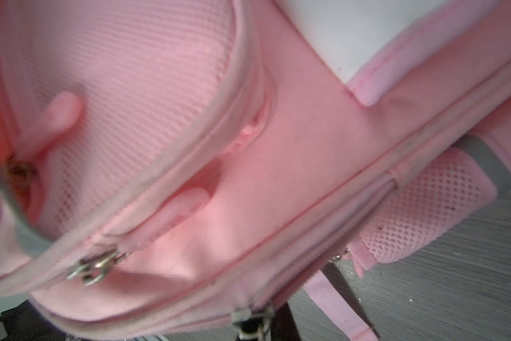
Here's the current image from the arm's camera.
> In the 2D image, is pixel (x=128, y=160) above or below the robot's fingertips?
above
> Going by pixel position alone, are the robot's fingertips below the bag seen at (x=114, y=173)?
yes
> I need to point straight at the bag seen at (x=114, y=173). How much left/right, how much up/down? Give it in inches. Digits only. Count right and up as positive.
(-1.8, 2.4)
